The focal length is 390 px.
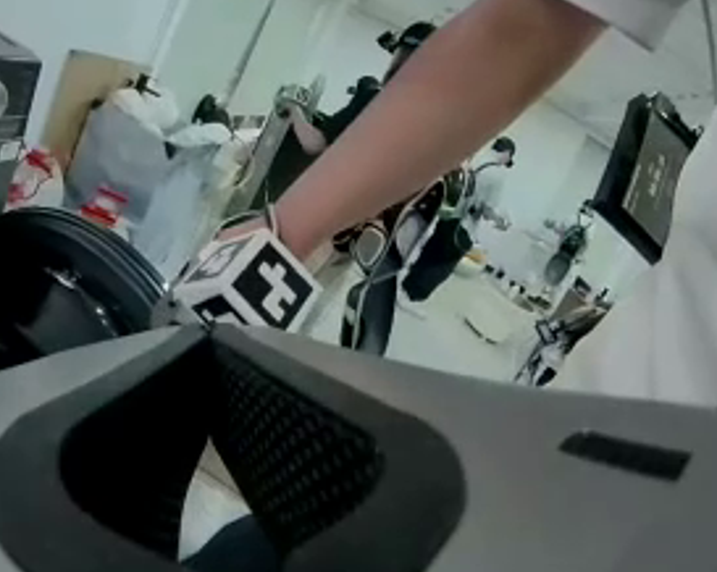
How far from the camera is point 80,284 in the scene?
0.43 m

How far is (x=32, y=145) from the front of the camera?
114.5 cm

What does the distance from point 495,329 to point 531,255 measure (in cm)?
145.0

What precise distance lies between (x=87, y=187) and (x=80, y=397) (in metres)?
1.88

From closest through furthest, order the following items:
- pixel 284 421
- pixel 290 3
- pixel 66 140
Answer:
pixel 284 421 → pixel 66 140 → pixel 290 3

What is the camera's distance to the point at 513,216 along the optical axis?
493.1 centimetres

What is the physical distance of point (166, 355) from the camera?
0.10m

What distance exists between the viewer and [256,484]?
0.346ft

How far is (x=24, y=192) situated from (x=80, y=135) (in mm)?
1002

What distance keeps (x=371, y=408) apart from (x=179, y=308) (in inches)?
9.94

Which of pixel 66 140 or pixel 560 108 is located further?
pixel 560 108

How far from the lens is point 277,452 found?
3.81 inches

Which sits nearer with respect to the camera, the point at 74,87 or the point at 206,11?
the point at 74,87

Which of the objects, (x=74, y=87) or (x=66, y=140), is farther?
(x=66, y=140)

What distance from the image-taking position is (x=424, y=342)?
3206 millimetres

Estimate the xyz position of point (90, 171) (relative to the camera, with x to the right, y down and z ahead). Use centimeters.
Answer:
(-118.1, -45.6, 145.7)

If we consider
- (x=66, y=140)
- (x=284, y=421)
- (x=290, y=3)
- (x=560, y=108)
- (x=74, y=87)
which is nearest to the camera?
(x=284, y=421)

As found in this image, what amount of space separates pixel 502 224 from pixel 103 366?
5.11m

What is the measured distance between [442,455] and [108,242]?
1.523 feet

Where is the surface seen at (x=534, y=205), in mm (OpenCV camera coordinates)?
(2114, -831, 4888)

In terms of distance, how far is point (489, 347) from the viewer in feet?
12.11

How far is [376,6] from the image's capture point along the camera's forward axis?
13.491 ft

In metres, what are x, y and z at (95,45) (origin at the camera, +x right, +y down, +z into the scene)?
(-1.016, -0.929, 1.137)
